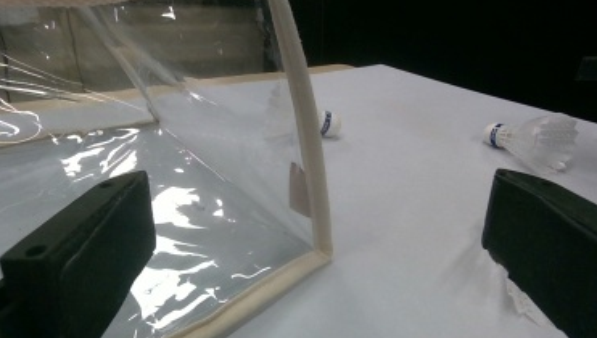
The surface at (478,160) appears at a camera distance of 374 millimeters.
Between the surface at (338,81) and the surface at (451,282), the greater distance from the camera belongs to the surface at (338,81).
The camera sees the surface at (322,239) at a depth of 206 millimeters.
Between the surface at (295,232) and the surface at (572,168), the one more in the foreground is the surface at (295,232).
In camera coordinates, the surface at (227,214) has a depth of 242 millimeters.
